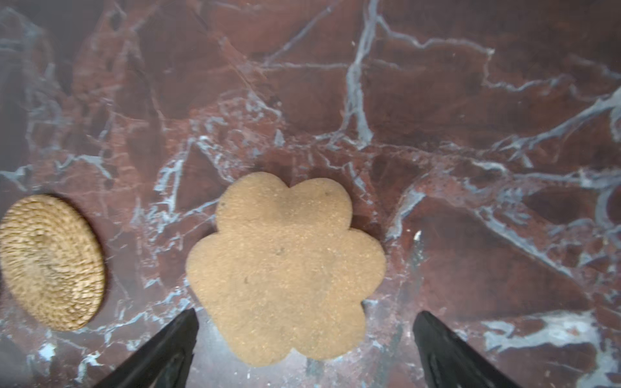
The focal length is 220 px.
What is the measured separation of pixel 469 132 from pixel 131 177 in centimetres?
21.3

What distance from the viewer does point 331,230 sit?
0.125m

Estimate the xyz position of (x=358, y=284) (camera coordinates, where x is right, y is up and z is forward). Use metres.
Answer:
(0.032, -0.048, 0.125)

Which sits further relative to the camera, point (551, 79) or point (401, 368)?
point (401, 368)

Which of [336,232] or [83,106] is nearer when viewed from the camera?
[336,232]

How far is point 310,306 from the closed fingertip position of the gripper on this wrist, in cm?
4.2

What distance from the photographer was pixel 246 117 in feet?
0.440

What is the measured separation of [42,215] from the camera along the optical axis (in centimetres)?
17.2

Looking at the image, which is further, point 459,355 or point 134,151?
point 134,151

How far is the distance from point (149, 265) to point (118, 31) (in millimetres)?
151

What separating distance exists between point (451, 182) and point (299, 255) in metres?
0.091

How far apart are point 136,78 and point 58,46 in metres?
0.068

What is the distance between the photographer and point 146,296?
6.58 inches

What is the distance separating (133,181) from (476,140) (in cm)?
21.5

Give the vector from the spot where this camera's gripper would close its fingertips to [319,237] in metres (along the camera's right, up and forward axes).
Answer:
(0.011, 0.028, 0.033)

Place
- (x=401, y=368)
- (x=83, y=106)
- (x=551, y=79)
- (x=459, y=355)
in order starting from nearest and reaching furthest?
(x=459, y=355) < (x=551, y=79) < (x=401, y=368) < (x=83, y=106)

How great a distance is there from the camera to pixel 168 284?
0.530 ft

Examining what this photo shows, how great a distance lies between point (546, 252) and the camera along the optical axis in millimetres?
111

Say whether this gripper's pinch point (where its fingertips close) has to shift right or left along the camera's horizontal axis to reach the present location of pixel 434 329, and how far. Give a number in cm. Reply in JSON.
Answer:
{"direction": "right", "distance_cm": 4.9}

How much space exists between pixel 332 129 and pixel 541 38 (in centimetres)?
10.2

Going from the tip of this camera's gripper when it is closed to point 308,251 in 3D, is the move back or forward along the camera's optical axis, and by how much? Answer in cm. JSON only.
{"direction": "forward", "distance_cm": 3.6}

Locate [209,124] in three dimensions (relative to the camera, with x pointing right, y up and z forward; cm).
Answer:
(-5.9, 4.2, 13.9)

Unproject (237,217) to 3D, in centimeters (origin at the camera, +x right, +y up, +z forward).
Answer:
(-4.0, -1.3, 13.7)

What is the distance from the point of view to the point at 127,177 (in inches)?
6.19

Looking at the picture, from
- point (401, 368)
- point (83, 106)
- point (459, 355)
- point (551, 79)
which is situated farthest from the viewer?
point (83, 106)

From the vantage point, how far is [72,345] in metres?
0.191

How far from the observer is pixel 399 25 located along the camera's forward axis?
0.112 m
